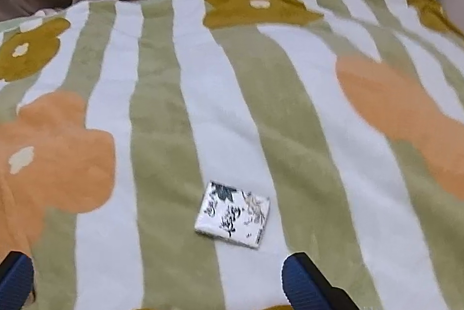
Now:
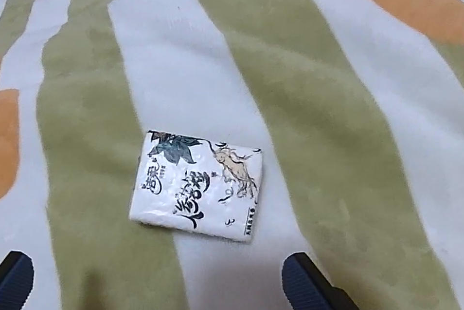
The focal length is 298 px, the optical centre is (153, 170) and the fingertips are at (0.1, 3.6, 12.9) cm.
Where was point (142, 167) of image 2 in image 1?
[205, 201]
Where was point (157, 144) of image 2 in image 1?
[214, 189]
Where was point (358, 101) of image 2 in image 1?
[329, 175]
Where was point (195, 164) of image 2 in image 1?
[233, 202]
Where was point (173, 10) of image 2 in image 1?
[228, 103]
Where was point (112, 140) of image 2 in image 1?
[182, 181]
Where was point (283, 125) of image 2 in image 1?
[283, 185]
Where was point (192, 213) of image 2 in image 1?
[229, 228]
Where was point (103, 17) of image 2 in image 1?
[176, 92]
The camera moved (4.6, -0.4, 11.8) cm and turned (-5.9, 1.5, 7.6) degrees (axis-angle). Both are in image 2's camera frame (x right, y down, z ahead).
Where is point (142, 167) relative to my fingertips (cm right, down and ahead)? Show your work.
Same point in image 1: (205, 201)
Lens distortion: small
Without the rotation = (205, 201) rotated by (5.9, -1.5, -7.6) degrees = (198, 164)
Disparity in x = 198 - 142 = 56 px
Pixels from centre = 198 - 153 = 45 px
Depth = (focal length * move right - pixels from centre * move ahead) / disparity = (298 * 4.6 - 45 * 11.8) / 56 = (1370.8 - 531) / 56 = 839.8 / 56 = 15.0 cm
Right of the camera = (x - centre x) * depth / focal length = (142 - 153) * 15.0 / 298 = -0.6 cm
Down from the camera = (y - centre y) * depth / focal length = (167 - 170) * 15.0 / 298 = -0.2 cm
Offset = (right, down, depth) - fingertips = (-0.6, -0.2, 15.0) - (0.1, 3.6, 12.9) = (-0.7, -3.8, 2.1) cm
Between the fingers? no
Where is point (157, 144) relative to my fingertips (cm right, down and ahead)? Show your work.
Same point in image 1: (214, 189)
Lens distortion: small
Without the rotation = (214, 189) rotated by (5.9, -1.5, -7.6) degrees = (206, 151)
Disparity in x = 206 - 157 = 49 px
Pixels from centre = 206 - 153 = 53 px
Depth = (focal length * move right - pixels from centre * move ahead) / disparity = (298 * 4.6 - 53 * 11.8) / 49 = (1370.8 - 625.4) / 49 = 745.4 / 49 = 15.2 cm
Right of the camera = (x - centre x) * depth / focal length = (157 - 153) * 15.2 / 298 = 0.2 cm
Down from the camera = (y - centre y) * depth / focal length = (144 - 170) * 15.2 / 298 = -1.3 cm
Offset = (right, down, depth) - fingertips = (0.2, -1.3, 15.2) - (0.1, 3.6, 12.9) = (0.1, -4.9, 2.3) cm
Between the fingers? no
